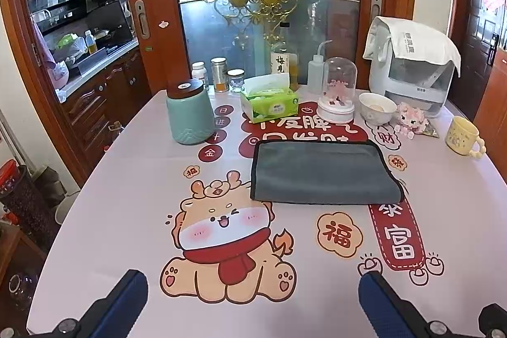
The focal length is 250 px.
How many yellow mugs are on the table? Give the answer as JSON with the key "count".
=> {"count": 1}
What's the distance from my viewpoint to the green tissue box at pixel (271, 103)? Tell me briefly.
=> Depth: 609 millimetres.
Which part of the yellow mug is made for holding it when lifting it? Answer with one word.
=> Handle
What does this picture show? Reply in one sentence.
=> A folded grey cloth lies on a pale pink table cover decorated with a cartoon animal and Chinese characters, with a tissue pack, jars, a bowl, a mug and other household items towards the back.
What width must the gripper clear to close on the teal jar at pixel (188, 116)? Tell me briefly.
=> I'd estimate 104 millimetres.
